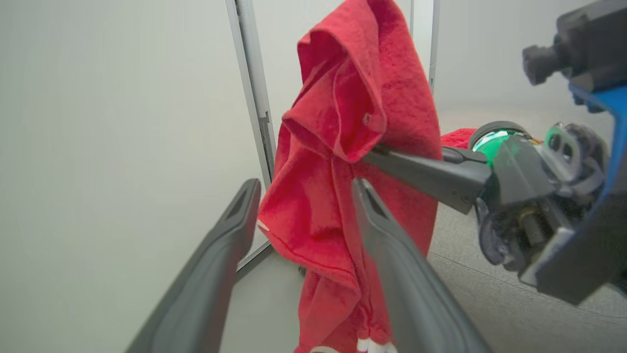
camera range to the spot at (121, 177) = 46.7 centimetres.
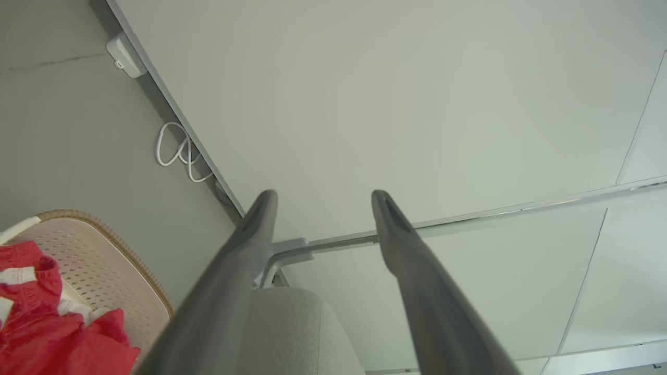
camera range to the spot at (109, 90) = 56.3 centimetres.
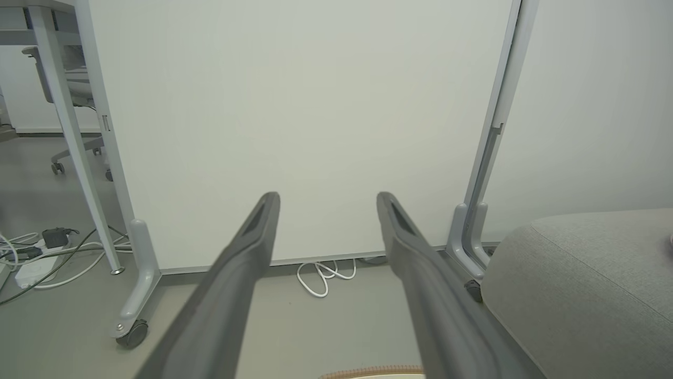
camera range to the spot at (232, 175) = 66.3 centimetres.
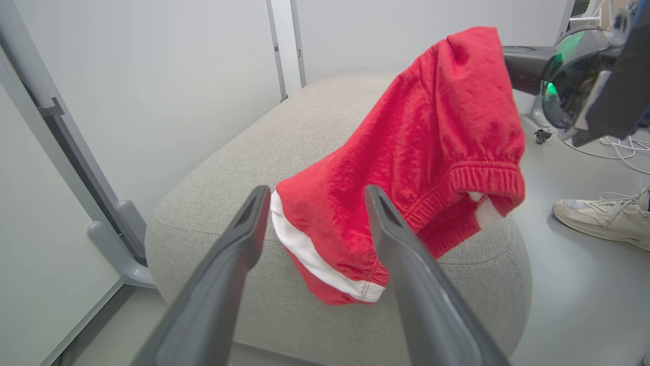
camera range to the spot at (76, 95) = 48.8 centimetres.
